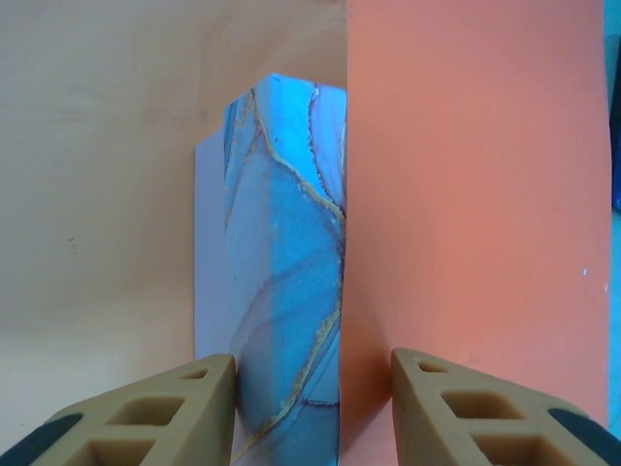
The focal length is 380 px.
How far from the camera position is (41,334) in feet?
0.368

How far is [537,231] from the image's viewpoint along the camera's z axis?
125mm

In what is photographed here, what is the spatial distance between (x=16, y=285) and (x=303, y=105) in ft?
0.324

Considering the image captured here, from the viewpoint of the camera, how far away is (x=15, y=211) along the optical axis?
0.355ft

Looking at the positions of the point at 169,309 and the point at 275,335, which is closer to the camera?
the point at 275,335

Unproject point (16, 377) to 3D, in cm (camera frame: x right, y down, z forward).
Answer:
(-8.5, 4.3, 10.9)

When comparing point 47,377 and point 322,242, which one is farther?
point 47,377

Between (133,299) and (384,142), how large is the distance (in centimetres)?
9.5

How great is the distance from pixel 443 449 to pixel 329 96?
0.066m

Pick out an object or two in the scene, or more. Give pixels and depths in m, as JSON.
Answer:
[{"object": "gift box", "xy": [281, 282], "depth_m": 0.075}]

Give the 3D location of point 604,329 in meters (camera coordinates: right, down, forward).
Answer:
(0.119, 0.040, 0.150)

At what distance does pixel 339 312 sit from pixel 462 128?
0.212 ft

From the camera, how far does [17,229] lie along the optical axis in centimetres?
10.9

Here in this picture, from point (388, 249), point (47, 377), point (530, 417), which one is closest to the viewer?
point (530, 417)

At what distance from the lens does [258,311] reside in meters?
0.078

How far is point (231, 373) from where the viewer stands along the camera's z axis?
86 millimetres

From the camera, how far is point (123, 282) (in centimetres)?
12.3

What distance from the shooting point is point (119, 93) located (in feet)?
0.399
